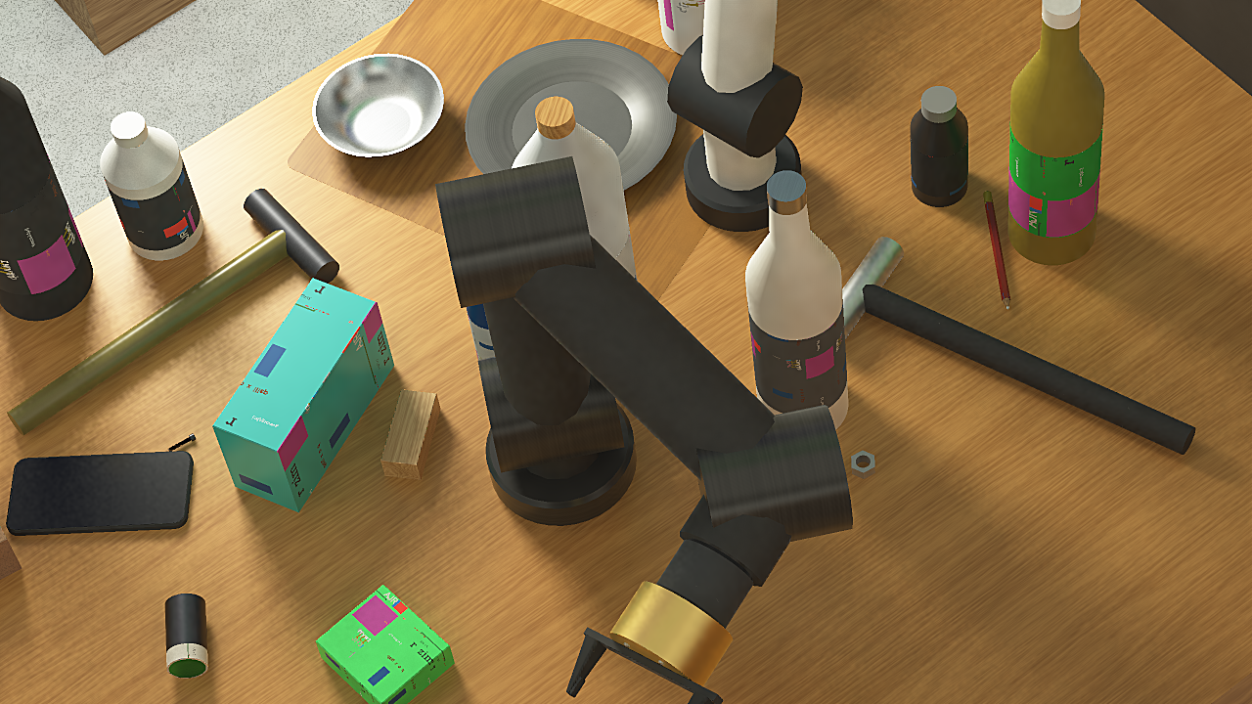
Q1. Compute the depth of the battery at x=186, y=636 in camera coordinates. Round it. Write numbers in words.
A1. Eight feet.

Q2. How far does the camera sit from the point at x=1072, y=119? Round it. Write numbers in words.
A2. Eight feet.

Q3. How far is the battery at x=186, y=636 located from the hammer at x=185, y=308? Round it. Write numbers in words.
A3. One foot.

Q4. Estimate depth: the hammer at x=185, y=308. Round it. Write numbers in words.
A4. Nine feet.

Q5. Measure the straight-line distance from the point at x=59, y=195 to the point at x=1072, y=119. Round it. Write numbers in words.
A5. Three feet.

